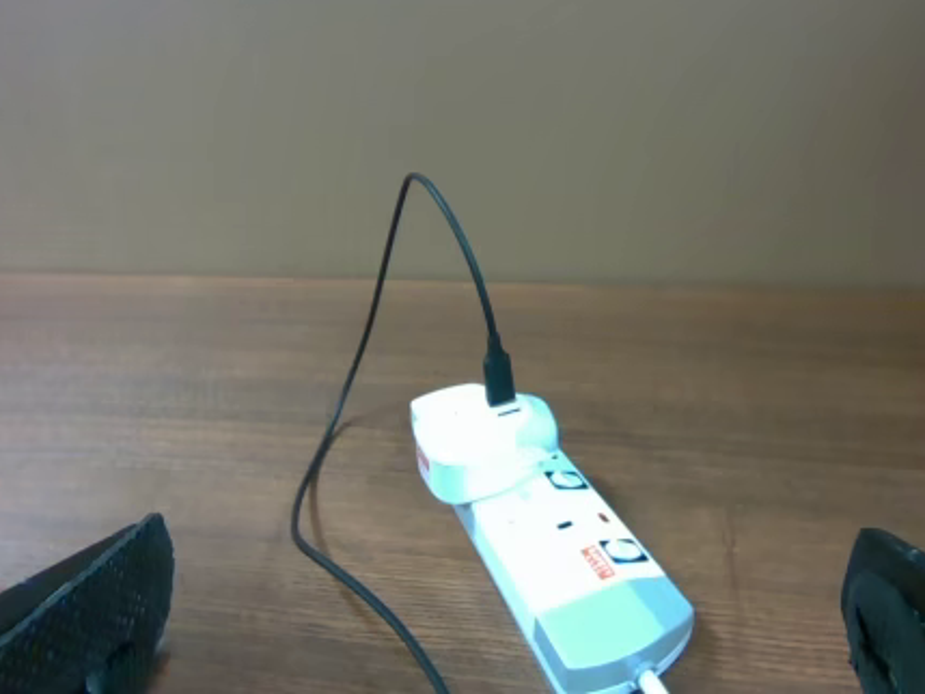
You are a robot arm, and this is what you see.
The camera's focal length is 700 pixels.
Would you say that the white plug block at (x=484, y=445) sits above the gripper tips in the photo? Yes.
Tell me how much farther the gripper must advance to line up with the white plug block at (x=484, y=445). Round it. 21 centimeters.
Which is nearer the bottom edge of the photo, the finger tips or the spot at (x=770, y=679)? The spot at (x=770, y=679) is closer to the bottom edge than the finger tips.
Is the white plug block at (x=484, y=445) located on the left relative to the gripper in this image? Yes.
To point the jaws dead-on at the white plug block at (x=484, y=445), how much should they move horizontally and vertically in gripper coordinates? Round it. 1 centimeter left; 13 centimeters down.
